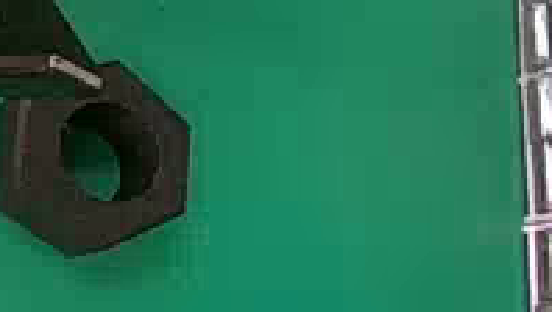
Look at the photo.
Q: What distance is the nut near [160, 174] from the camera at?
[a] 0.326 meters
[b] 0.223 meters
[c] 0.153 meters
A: a
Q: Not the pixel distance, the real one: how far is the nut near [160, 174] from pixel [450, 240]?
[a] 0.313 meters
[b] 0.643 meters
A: a
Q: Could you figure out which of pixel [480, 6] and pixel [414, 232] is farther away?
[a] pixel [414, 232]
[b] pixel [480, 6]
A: b
